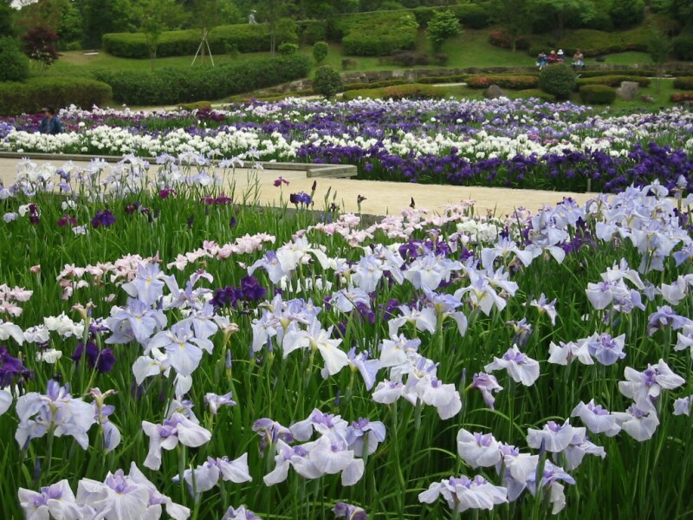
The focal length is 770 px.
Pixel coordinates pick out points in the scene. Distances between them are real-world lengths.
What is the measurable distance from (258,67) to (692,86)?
1955cm

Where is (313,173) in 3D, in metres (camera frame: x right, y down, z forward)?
(-0.41, -1.07, 9.52)

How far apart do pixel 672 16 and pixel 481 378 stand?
50104mm

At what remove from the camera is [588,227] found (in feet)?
14.1

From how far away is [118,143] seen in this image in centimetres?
1176

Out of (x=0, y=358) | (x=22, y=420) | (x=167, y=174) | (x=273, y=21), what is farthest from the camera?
(x=273, y=21)

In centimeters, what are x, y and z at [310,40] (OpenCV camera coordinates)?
(-242, -1476, 5175)

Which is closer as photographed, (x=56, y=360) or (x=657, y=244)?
(x=56, y=360)

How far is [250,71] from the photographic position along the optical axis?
36.3 m

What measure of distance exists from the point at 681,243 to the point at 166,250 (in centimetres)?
304

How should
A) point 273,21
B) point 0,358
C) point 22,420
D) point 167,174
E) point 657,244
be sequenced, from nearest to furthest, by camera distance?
point 22,420
point 0,358
point 657,244
point 167,174
point 273,21

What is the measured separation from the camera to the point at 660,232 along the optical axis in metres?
3.16

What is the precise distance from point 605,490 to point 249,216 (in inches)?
156

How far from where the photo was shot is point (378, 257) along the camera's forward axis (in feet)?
8.90

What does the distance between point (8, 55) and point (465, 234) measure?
2769 centimetres

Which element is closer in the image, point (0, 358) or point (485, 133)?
point (0, 358)

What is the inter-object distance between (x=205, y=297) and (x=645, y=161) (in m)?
6.58

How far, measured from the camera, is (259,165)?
648cm

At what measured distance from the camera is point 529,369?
6.38 feet

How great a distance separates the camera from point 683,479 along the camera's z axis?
6.40 ft

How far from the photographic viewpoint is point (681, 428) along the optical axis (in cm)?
227

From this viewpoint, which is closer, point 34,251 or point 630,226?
point 630,226

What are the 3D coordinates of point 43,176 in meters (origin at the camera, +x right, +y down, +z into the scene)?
(-2.22, -0.61, 5.64)
